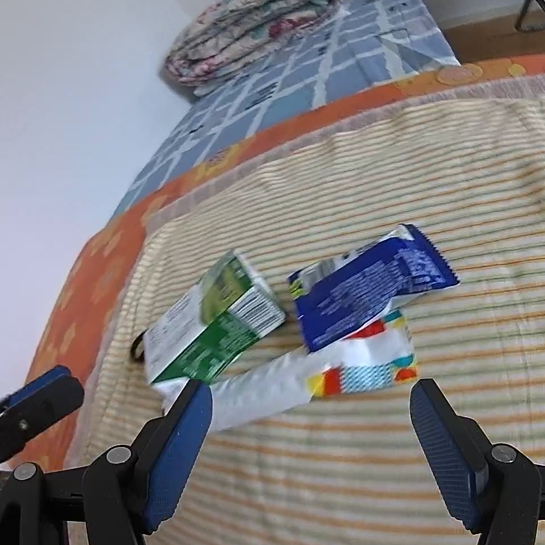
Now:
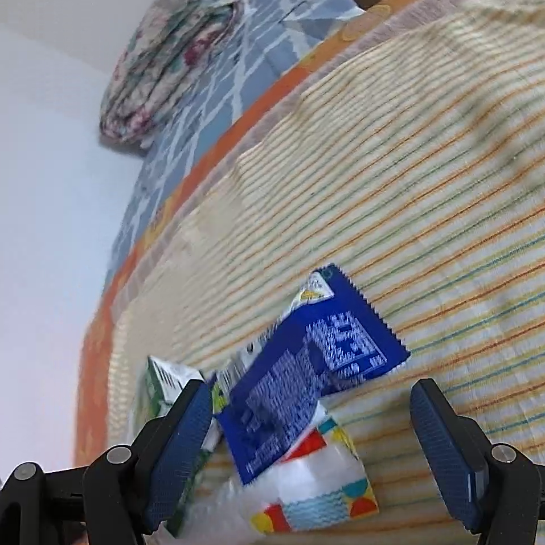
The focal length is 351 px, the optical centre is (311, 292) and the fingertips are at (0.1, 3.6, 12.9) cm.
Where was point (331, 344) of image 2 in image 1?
[414, 262]
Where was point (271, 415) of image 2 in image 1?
[354, 300]
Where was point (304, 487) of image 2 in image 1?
[361, 359]
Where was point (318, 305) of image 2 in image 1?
[404, 241]
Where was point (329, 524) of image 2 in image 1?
[375, 387]
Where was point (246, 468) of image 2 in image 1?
[314, 340]
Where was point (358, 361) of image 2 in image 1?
[429, 275]
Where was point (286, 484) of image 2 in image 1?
[350, 353]
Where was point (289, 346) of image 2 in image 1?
[382, 258]
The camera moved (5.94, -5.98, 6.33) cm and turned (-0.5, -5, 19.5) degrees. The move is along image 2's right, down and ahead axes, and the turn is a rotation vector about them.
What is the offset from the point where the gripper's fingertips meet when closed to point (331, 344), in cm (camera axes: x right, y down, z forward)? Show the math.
Same point in image 1: (414, 262)
Lens distortion: small
Corrected for the turn = (414, 262) rotated by (0.5, 5, -19.5) degrees = (431, 219)
Disparity in y = 219 - 344 = -125 px
Pixels from centre = 219 - 292 = -73 px
Depth = (focal length * move down - pixels from centre * move ahead) / disparity = (351 * (-5.98) - (-73) * 6.33) / (-125) = (-2098.98 - (-462.09)) / (-125) = -1636.89 / (-125) = 13.1 cm
Right of the camera = (x - centre x) * depth / focal length = (331 - 311) * 13.1 / 351 = 0.7 cm
Down from the camera = (y - centre y) * depth / focal length = (344 - 292) * 13.1 / 351 = 1.9 cm
Offset = (right, down, depth) - fingertips = (0.7, 1.9, 13.1) - (0.1, 3.6, 12.9) = (0.6, -1.7, 0.2) cm
Is that point where the fingertips would close? maybe
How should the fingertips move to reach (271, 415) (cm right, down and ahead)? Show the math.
Same point in image 1: (354, 300)
Lens distortion: small
Corrected for the turn = (354, 300) rotated by (0.5, 5, -19.5) degrees = (385, 277)
Disparity in y = 277 - 415 = -138 px
Pixels from centre = 277 - 292 = -15 px
Depth = (focal length * move down - pixels from centre * move ahead) / disparity = (351 * (-5.98) - (-15) * 6.33) / (-138) = (-2098.98 - (-94.95)) / (-138) = -2004.03 / (-138) = 14.5 cm
Right of the camera ≈ -1.7 cm
Down from the camera ≈ 5.3 cm
Offset = (right, down, depth) - fingertips = (-1.7, 5.3, 14.5) - (0.1, 3.6, 12.9) = (-1.8, 1.7, 1.6) cm
Is that point where the fingertips would close? no
